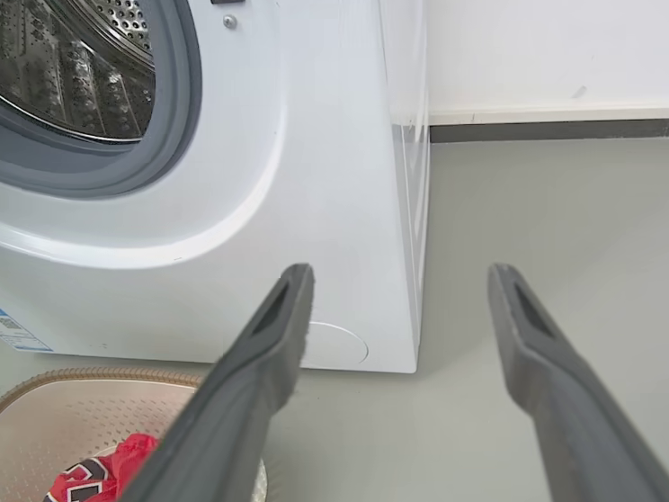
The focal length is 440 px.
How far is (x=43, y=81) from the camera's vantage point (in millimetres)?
603

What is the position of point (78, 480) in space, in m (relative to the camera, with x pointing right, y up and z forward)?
(-0.251, -0.227, 0.460)

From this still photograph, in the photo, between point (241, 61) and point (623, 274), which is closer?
point (241, 61)

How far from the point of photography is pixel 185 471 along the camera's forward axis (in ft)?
0.209

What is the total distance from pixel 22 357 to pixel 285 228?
58.8cm

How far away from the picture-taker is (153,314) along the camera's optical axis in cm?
56.1

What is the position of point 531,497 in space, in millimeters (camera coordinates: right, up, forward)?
(217, -273, 458)

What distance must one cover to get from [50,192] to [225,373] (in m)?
0.470

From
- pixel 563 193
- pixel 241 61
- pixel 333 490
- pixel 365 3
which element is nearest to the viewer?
pixel 365 3

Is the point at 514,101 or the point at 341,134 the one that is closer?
the point at 341,134

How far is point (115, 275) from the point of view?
51.5cm

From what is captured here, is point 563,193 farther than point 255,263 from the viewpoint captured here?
Yes

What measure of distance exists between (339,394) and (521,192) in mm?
513

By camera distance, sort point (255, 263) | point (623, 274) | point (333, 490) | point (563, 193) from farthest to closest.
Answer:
point (563, 193) → point (623, 274) → point (333, 490) → point (255, 263)

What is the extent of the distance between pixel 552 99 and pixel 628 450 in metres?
0.937

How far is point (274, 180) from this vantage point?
37.1 centimetres

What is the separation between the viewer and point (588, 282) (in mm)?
639

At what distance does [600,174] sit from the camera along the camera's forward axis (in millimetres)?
802

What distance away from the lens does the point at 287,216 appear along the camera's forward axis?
40.0 centimetres

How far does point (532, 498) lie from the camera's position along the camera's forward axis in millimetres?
457

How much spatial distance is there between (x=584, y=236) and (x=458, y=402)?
379 millimetres

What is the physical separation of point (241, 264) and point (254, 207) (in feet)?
0.273

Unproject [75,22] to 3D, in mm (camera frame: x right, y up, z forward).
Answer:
(-362, 321, 658)
